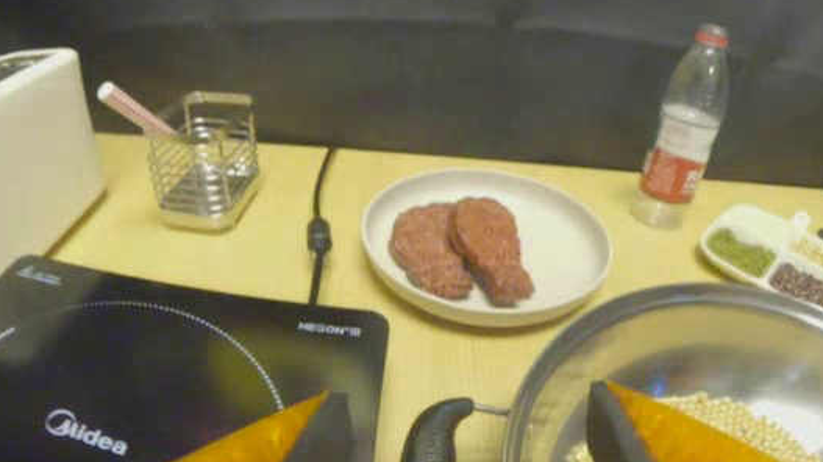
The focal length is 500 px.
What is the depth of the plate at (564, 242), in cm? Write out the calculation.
True size ~ 21.4 cm
Edges: (363, 228), (606, 268)
Size in the image = sqrt((606 - 363)**2 + (268 - 228)**2) = 246 px
Depth = focal length * true size / size in the image = 500 * 21.4 / 246 = 43.5 cm
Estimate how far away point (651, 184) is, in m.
0.495
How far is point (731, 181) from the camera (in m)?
0.644
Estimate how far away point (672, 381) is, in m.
0.277
